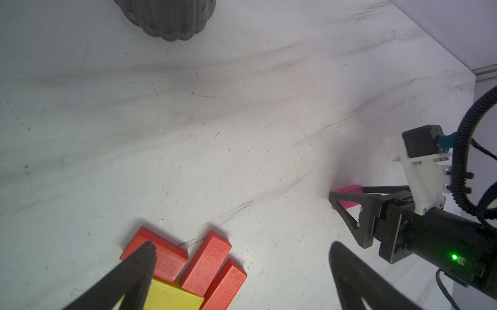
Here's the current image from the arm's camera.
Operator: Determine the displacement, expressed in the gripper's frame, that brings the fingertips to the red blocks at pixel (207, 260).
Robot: The TCP reaches the red blocks at pixel (207, 260) after a tool-frame translation of 1.6 in left, 4.1 in down and 2.5 in forward.
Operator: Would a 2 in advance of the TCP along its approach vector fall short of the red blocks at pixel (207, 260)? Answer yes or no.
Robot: Yes
